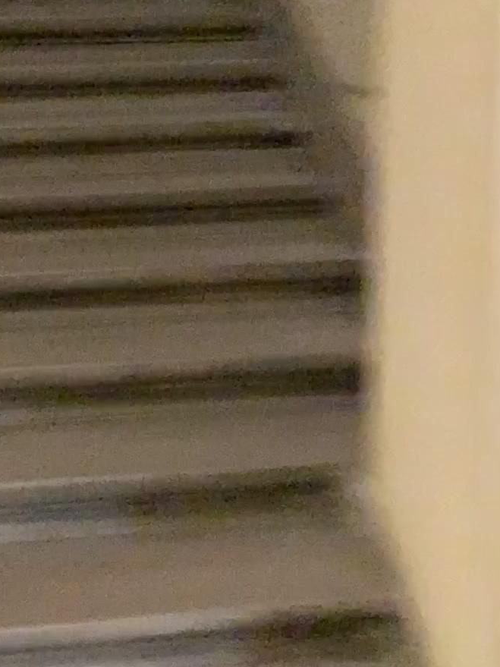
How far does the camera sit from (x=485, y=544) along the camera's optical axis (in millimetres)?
1754

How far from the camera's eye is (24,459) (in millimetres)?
2454

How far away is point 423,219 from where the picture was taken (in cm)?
186

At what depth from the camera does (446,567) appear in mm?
1854

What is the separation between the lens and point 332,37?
3.04 meters

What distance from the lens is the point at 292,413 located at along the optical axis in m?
2.54

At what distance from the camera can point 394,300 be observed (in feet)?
6.63

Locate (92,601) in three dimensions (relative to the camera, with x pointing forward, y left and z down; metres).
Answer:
(2.19, 0.28, 0.48)

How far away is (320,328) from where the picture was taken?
2.77 metres

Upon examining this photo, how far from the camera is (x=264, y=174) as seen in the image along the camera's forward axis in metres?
3.23
